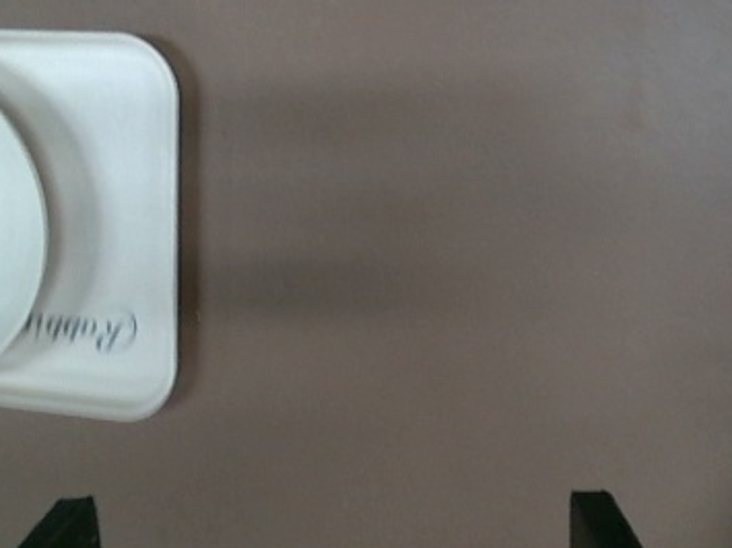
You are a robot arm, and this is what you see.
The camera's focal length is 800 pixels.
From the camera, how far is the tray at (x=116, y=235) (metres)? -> About 0.463 metres.
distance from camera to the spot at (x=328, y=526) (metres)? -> About 0.479 metres.
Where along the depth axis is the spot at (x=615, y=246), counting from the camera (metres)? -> About 0.410 metres.
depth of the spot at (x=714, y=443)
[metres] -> About 0.422 metres.
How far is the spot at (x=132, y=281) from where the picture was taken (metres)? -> About 0.468 metres.
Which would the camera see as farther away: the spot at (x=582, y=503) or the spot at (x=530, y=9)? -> The spot at (x=530, y=9).
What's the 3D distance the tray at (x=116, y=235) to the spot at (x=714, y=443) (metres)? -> About 0.349 metres.
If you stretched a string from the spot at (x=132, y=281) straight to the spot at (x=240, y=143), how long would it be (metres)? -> About 0.104 metres.
